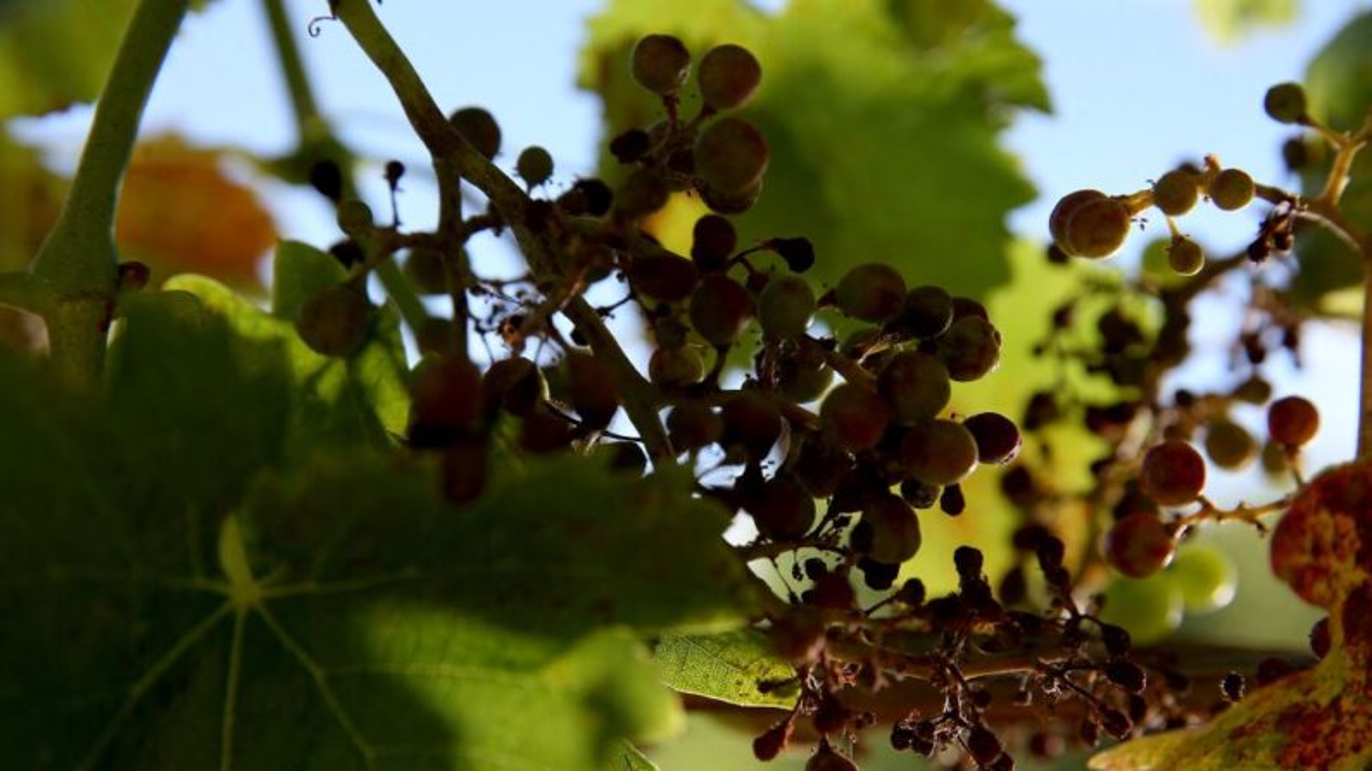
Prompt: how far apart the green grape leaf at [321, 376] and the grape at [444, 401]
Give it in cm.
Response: 6.9 cm

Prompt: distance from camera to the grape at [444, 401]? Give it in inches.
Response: 15.5 in

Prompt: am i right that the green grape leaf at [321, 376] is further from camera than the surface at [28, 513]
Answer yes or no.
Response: Yes

